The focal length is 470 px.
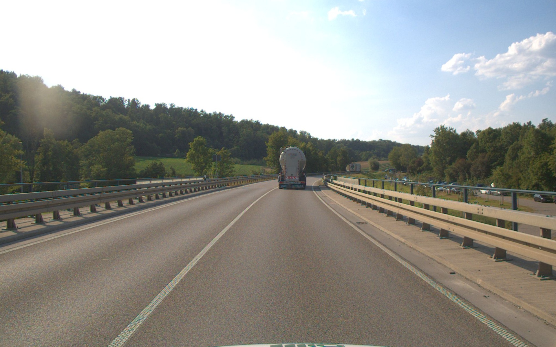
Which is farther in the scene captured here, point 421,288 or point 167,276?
point 167,276

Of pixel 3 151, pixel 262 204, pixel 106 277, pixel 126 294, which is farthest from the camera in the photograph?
pixel 3 151

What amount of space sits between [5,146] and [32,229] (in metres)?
36.9

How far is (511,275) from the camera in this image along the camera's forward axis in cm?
669

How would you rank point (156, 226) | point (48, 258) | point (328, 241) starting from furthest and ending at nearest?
point (156, 226)
point (328, 241)
point (48, 258)

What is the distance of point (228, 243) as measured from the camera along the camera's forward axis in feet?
33.5

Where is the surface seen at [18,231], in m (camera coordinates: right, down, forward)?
(-6.33, 1.39, 11.23)

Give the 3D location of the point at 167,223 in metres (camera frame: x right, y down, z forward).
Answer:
(-3.41, 1.50, 13.86)

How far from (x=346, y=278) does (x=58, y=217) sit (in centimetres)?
1014

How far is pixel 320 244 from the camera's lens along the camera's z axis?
10.2 meters

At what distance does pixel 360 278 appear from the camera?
22.9 feet

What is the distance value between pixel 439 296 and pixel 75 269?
5.40 metres

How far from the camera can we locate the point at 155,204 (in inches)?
830

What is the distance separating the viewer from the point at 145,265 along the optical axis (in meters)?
7.74

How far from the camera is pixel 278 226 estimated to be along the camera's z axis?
13679mm

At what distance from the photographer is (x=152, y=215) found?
53.6 ft

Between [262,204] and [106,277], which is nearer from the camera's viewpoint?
[106,277]

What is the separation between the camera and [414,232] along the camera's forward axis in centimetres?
1150

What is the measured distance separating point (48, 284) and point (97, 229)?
6.06 meters

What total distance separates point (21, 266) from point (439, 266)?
692 centimetres

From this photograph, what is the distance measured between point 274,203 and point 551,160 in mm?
65030

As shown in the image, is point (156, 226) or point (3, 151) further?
point (3, 151)

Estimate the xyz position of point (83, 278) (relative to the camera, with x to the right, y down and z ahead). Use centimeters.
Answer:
(-288, 149, 677)
